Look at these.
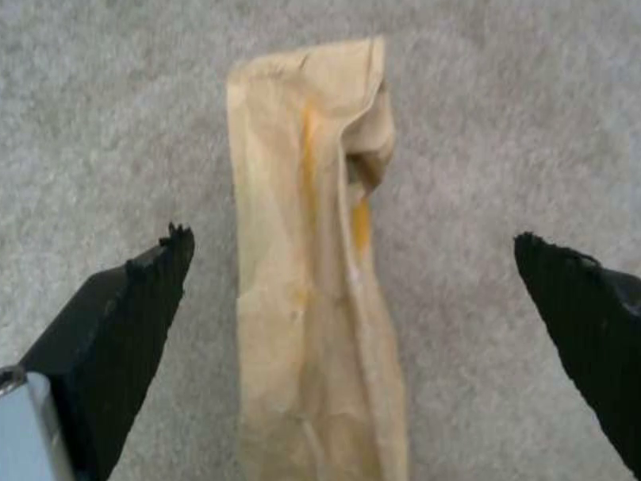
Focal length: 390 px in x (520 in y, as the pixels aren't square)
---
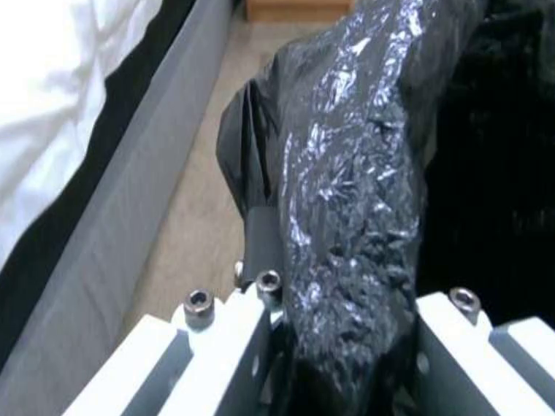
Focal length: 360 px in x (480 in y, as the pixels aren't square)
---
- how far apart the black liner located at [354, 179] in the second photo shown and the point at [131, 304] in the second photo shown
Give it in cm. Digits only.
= 65.8
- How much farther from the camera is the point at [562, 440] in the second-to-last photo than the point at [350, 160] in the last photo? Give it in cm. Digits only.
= 11.8
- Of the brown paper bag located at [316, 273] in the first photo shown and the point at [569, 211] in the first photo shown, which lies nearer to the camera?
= brown paper bag located at [316, 273] in the first photo shown
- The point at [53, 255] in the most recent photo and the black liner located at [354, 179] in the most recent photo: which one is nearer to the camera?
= black liner located at [354, 179] in the most recent photo
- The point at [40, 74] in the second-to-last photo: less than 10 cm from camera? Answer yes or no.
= No.
